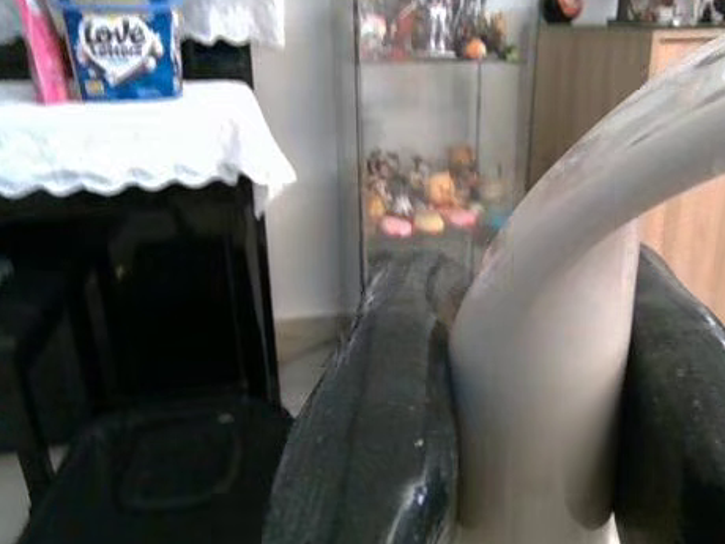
Need the closer of pixel [446, 276] and pixel [262, 281] to the camera.
pixel [446, 276]
What's the depth to pixel [461, 428]? Report lengths in m.
approximately 0.070 m
What's the distance from my viewpoint to the pale handle near [539, 394]? Report lengths in m.
approximately 0.064 m
Guess how far pixel [262, 294] is from the lens. Report lengths in m.
approximately 1.151 m
For pixel [490, 442] and pixel [107, 500], which is farther from the camera?
pixel [107, 500]
distance from camera to pixel [650, 267]? Report lengths in m.
approximately 0.070 m
How far does the pale handle near [539, 394] sit from pixel [490, 442]? Report lengths in m.
approximately 0.008 m
